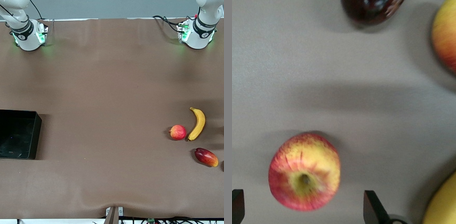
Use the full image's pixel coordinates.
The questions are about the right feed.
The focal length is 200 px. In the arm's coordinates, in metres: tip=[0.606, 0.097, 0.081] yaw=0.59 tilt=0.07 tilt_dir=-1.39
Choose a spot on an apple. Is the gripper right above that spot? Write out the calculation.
Apple: pixel (304, 171)
Spot straight below the gripper: (306, 186)
Gap right in the picture ≈ -0.001 m
Gap up in the picture ≈ 0.016 m
Picture right, in the arm's axes = (cos(yaw), sin(yaw)) = (cos(0.59), sin(0.59)) = (0.831, 0.556)
Picture up, in the arm's axes = (-sin(yaw), cos(yaw)) = (-0.556, 0.831)
Move = gap right · picture right + gap up · picture up = -0.001 · (0.831, 0.556) + 0.016 · (-0.556, 0.831) = (-0.010, 0.013) m
New position = tip + move = (0.606, 0.097) + (-0.010, 0.013) = (0.596, 0.110) m
Length of the move = √((-0.010)² + 0.013²) = 0.016 m
Lined up (within 0.02 m)? 0.016 < 0.02, so yes
